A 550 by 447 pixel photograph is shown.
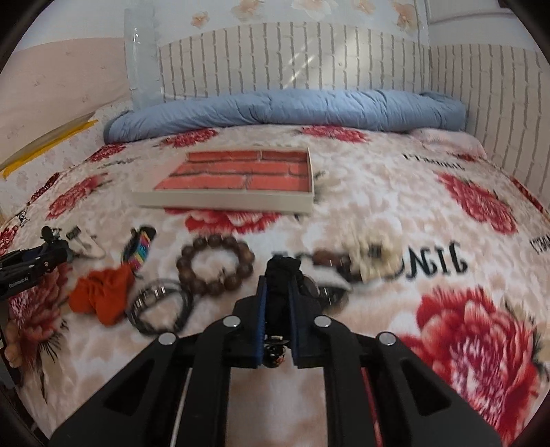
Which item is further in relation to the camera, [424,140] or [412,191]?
[424,140]

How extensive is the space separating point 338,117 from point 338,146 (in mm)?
361

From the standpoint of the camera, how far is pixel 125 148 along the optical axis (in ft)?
2.815

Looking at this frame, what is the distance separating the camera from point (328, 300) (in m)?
0.188

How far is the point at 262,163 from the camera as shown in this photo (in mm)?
483

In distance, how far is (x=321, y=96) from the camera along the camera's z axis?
2.745 feet

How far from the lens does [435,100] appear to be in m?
0.675

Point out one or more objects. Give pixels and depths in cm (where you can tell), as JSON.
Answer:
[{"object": "small charm", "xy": [275, 354], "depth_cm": 8.8}, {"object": "orange scrunchie", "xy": [101, 295], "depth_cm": 14.9}, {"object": "tray", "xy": [233, 201], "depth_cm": 32.3}, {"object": "black scrunchie", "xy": [283, 271], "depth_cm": 12.6}, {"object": "cream scrunchie", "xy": [378, 258], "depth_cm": 21.7}, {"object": "black cord bracelet", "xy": [159, 305]}]

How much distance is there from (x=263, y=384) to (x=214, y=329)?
10.0cm

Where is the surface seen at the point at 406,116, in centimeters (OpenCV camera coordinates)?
(58.1, -48.5, 71.6)

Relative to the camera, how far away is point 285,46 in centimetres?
93.7

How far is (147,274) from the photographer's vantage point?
0.742 feet

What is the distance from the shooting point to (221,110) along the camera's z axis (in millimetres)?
839

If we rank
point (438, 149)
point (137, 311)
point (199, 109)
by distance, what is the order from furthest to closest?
1. point (199, 109)
2. point (438, 149)
3. point (137, 311)

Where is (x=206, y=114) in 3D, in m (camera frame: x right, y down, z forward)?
(-0.319, -0.512, 0.845)

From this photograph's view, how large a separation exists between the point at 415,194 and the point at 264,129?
2.091ft

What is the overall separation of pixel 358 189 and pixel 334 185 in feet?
0.155

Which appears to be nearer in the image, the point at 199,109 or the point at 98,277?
the point at 98,277
